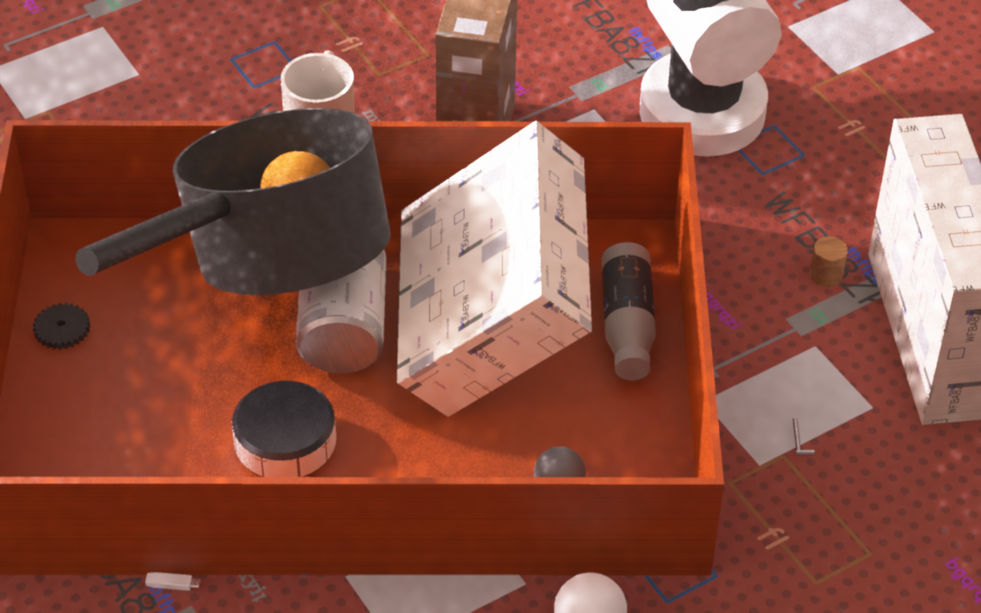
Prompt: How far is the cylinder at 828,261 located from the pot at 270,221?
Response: 0.51 m

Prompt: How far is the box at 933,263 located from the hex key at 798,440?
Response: 0.19 m

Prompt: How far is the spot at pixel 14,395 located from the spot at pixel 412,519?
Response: 0.40 m

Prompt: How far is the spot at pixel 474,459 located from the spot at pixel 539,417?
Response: 0.07 m

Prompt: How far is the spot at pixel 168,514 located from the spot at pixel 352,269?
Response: 0.27 m

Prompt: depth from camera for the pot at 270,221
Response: 1.89 m

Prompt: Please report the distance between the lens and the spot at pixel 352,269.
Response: 1.93 m

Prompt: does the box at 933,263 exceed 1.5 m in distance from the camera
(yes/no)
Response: Yes

